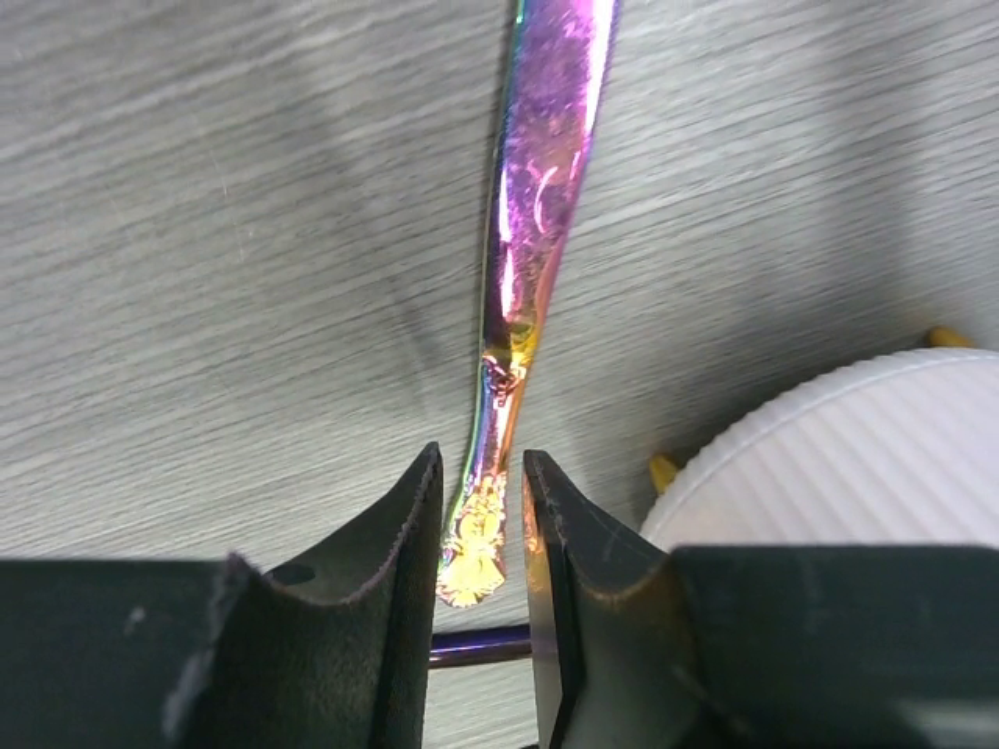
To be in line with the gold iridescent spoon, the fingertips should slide 0.6 inches to the right.
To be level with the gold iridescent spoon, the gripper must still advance 1.4 inches.
